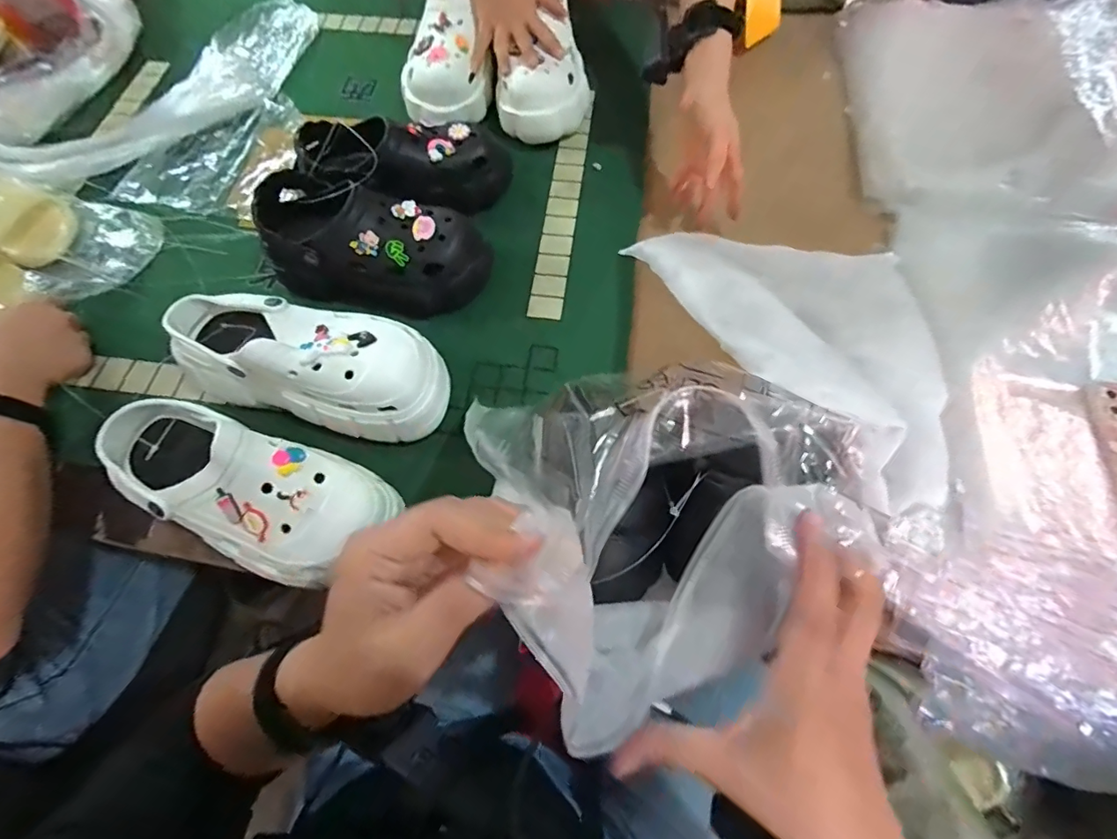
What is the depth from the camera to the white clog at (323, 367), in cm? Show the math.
Opposite edges: (163, 328), (450, 386)
Actual size parallel to the image plane ≈ 28.5 cm
Size in pixels = √((450 − 163)² + (386 − 328)²) = 293 px
Focal length ≈ 490 px
Depth = focal length × actual size / size in pixels = 490 × 28.5 / 293 = 47.7 cm
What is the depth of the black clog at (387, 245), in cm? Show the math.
Opposite edges: (252, 220), (491, 273)
Actual size parallel to the image plane ≈ 26.8 cm
Size in pixels = √((491 − 252)² + (273 − 220)²) = 245 px
Depth = focal length × actual size / size in pixels = 490 × 26.8 / 245 = 53.6 cm
